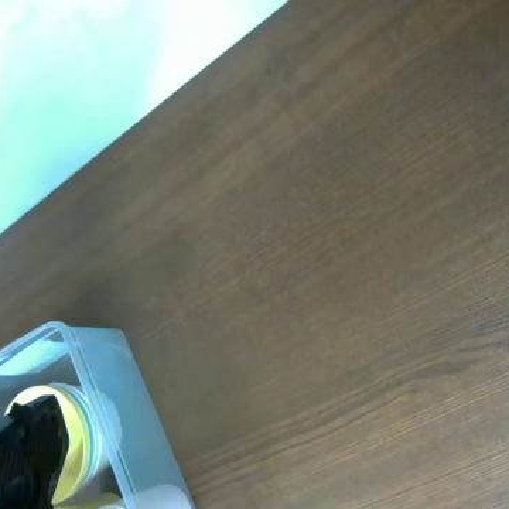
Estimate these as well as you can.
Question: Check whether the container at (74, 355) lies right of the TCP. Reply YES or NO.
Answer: NO

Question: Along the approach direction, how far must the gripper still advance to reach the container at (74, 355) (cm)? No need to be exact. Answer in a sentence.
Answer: That'd be 29 centimeters.

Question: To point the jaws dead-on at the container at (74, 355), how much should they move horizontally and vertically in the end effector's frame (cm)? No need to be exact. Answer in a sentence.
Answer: It's 21 centimeters left and 20 centimeters down.

